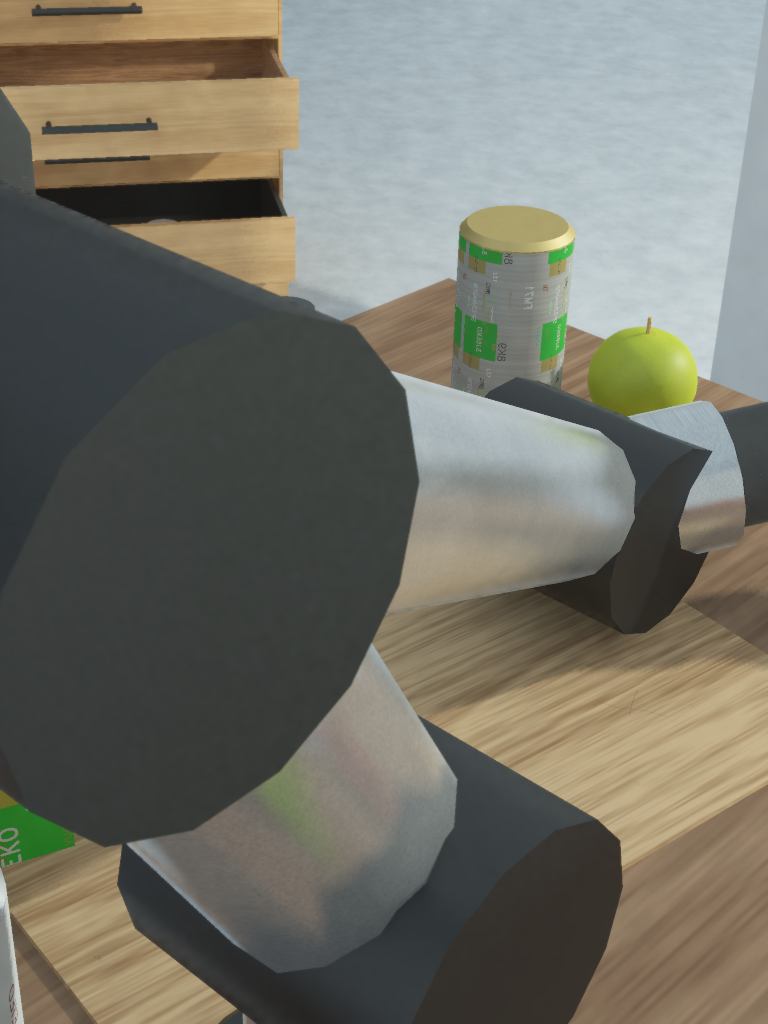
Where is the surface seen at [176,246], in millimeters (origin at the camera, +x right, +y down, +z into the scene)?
(-316, -404, 2431)

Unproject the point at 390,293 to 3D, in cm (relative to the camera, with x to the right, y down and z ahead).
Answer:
(1.1, -37.8, 276.8)

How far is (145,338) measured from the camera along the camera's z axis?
0.23 m

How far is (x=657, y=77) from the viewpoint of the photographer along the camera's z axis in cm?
393.8

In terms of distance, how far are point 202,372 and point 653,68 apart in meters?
3.98

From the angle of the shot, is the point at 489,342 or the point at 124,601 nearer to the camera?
the point at 124,601

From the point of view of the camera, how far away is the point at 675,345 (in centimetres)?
93.1

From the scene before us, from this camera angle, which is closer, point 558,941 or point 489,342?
point 558,941

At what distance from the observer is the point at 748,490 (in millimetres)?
754

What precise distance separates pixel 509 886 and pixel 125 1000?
0.783 ft

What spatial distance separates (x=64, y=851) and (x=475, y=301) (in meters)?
0.41

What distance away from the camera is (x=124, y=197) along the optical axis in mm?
2694

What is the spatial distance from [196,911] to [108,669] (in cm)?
19.0

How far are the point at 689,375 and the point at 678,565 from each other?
0.20 m

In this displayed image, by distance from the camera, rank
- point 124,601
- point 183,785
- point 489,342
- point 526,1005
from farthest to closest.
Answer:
point 489,342 → point 526,1005 → point 183,785 → point 124,601

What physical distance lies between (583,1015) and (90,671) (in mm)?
385

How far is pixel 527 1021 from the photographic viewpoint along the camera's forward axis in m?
0.43

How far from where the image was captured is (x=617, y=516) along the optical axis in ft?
2.19

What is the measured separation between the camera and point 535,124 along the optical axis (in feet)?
11.79

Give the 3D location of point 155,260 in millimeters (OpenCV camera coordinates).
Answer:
(-37, -41, 261)

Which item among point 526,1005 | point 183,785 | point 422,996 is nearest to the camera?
point 183,785

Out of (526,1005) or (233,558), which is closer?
(233,558)

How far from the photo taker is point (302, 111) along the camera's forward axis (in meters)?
3.63
